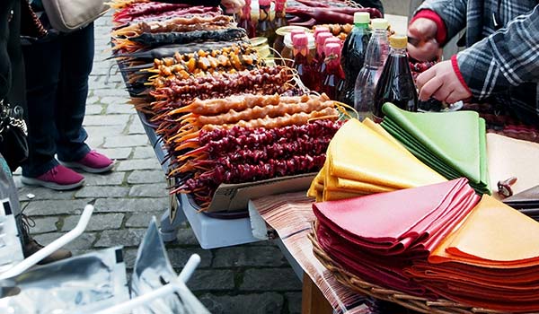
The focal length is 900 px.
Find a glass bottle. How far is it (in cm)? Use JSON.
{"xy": [371, 69], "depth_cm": 200.4}
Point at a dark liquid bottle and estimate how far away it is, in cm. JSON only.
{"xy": [354, 54], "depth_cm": 211.5}
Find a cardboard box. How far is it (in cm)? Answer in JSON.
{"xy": [256, 190], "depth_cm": 175.3}
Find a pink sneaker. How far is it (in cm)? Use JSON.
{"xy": [57, 178], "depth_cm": 318.7}
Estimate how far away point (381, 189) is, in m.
1.496
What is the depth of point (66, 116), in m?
3.230
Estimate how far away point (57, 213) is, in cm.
303.0
